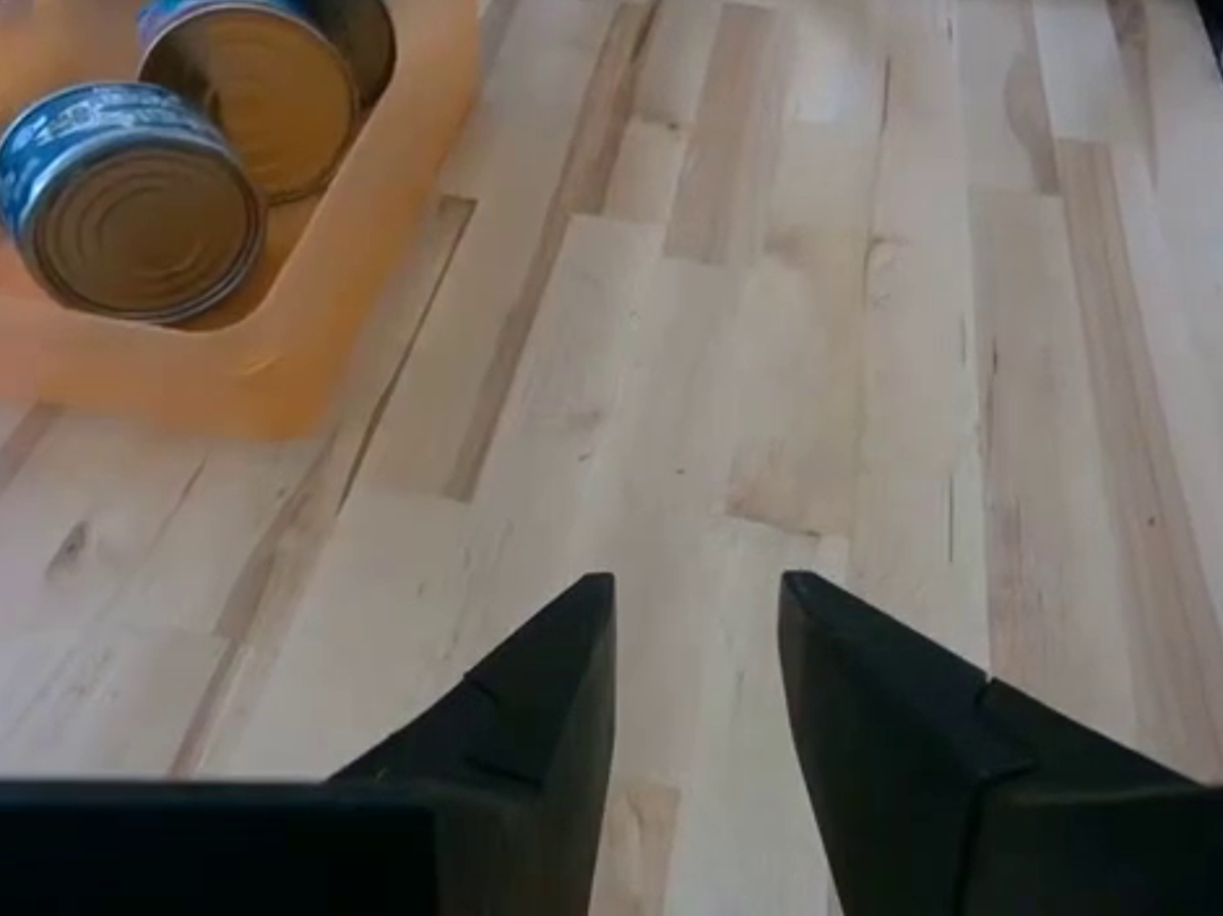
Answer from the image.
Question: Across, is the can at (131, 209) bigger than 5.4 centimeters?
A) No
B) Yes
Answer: B

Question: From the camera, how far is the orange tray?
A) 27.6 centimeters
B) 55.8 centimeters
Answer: A

